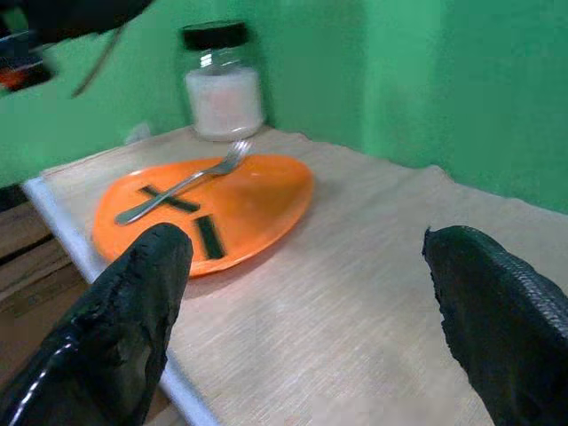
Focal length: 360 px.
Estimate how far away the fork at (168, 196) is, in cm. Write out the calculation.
Actual span ≈ 17.6 cm
Endpoints: (123, 225), (249, 146)
Apparent span = √((249 − 123)² + (225 − 146)²) = 149 px
Distance = focal length × actual span / apparent span = 360 × 17.6 / 149 = 42.5 cm
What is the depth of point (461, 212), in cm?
34.0
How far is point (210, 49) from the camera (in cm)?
48.7
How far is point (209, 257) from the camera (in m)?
0.305
